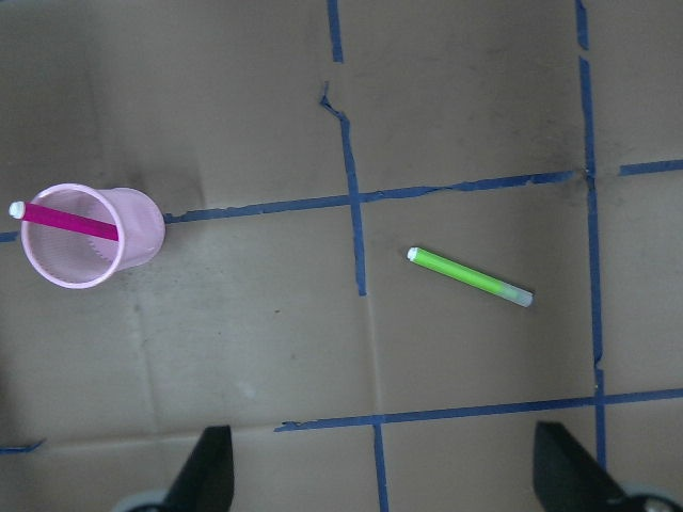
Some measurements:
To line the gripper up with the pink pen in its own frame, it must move 0.073 metres up.
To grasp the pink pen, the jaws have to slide left.
